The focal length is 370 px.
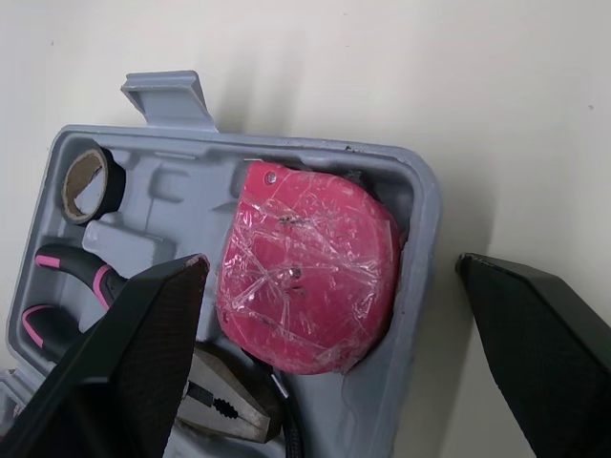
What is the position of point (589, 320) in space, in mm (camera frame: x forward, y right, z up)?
(63, 49, -15)

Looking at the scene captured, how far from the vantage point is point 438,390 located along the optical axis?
0.10 meters

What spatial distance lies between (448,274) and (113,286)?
12.9 cm

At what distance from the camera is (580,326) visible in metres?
0.06

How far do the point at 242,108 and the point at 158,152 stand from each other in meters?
0.04

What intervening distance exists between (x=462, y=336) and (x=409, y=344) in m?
0.02

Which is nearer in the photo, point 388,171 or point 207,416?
point 388,171

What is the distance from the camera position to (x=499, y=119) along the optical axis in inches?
3.91

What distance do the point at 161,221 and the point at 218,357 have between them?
63 mm

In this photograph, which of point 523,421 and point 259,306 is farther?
point 259,306

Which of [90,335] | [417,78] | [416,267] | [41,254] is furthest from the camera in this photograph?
[41,254]

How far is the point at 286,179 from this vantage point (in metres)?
0.11

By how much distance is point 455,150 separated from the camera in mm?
103

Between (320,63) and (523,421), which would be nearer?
(523,421)

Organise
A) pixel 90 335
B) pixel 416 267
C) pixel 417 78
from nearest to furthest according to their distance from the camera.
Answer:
pixel 90 335 → pixel 416 267 → pixel 417 78

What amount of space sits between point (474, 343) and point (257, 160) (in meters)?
0.09

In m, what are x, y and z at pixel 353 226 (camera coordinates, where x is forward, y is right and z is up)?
(0.098, 0.012, 0.001)

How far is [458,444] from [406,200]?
64 millimetres

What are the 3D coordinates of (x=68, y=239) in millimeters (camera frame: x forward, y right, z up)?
(188, -122, -4)

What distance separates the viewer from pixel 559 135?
0.304ft

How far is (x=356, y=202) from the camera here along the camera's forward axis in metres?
0.10

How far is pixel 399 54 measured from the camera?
0.387 feet

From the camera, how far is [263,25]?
5.88 inches
